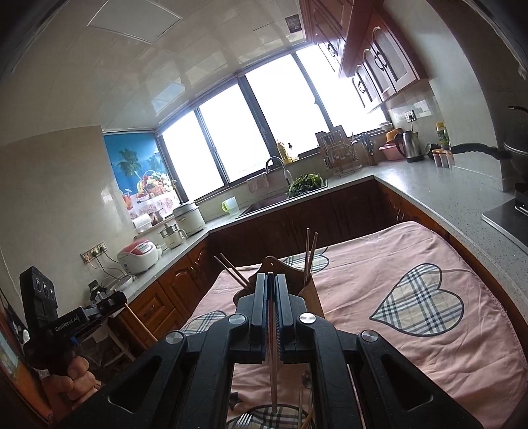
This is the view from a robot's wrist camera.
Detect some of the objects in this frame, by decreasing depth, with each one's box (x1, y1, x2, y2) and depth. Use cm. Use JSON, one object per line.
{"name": "white rice cooker", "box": [173, 201, 205, 236], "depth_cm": 181.8}
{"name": "green leafy vegetable", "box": [288, 174, 323, 198], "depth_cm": 162.6}
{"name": "metal dish rack", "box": [316, 127, 361, 176], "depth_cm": 159.3}
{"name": "pink plastic container", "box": [379, 143, 404, 161], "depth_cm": 139.6}
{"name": "white rice cooker", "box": [117, 239, 159, 275], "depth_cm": 120.7}
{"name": "silver electric kettle", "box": [394, 131, 424, 162], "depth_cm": 110.6}
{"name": "wooden utensil holder", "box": [233, 256, 324, 318], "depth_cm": 36.3}

